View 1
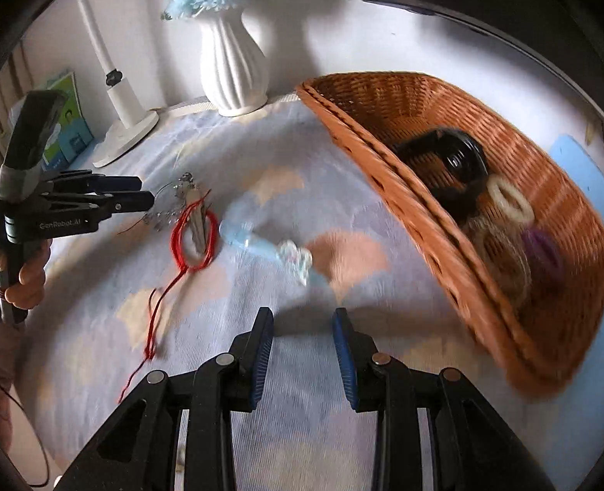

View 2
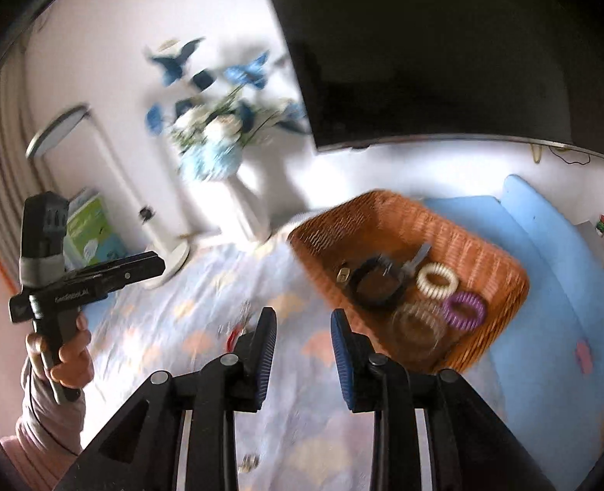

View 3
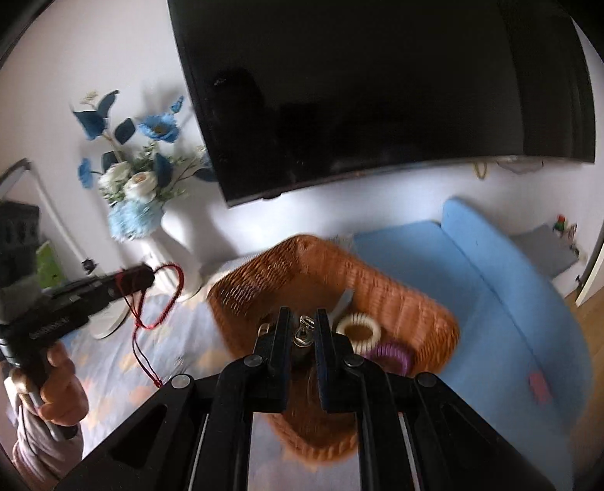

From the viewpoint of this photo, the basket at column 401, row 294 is 24.7 centimeters away.
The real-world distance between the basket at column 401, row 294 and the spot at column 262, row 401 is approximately 22.2 centimeters.
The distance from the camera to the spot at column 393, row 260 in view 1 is 14.5 centimeters.
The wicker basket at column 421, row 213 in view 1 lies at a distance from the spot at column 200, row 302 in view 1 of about 13.5 centimeters.
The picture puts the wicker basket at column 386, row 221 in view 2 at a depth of 37.9 centimeters.
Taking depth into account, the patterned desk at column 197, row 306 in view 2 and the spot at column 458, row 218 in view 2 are 49.8 centimeters apart.
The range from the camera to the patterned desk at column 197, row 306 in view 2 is 37.8 centimeters.
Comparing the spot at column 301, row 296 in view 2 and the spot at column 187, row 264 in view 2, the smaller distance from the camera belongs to the spot at column 301, row 296 in view 2.
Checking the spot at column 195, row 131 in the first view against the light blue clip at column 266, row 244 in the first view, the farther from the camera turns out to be the spot at column 195, row 131 in the first view.
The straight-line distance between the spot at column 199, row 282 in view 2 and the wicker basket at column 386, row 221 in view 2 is 36.0 centimeters.
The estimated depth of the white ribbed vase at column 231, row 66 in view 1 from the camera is 22.2 centimeters.
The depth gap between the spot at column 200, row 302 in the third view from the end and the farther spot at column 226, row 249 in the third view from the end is 2.2 centimeters.
